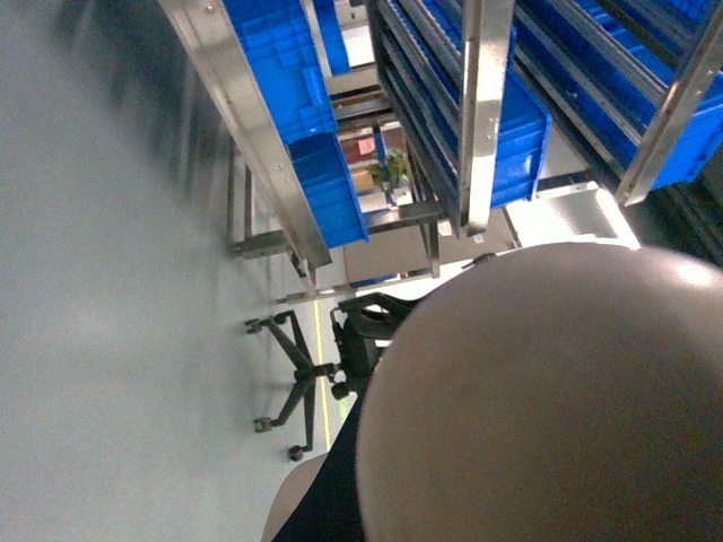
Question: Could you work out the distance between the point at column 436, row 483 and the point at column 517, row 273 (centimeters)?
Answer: 4.7 cm.

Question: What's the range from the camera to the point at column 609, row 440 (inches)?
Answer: 3.0 in.

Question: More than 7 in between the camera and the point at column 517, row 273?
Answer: No.

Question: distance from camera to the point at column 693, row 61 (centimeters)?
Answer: 111.3 cm.

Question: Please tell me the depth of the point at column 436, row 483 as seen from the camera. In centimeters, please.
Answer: 8.6 cm.

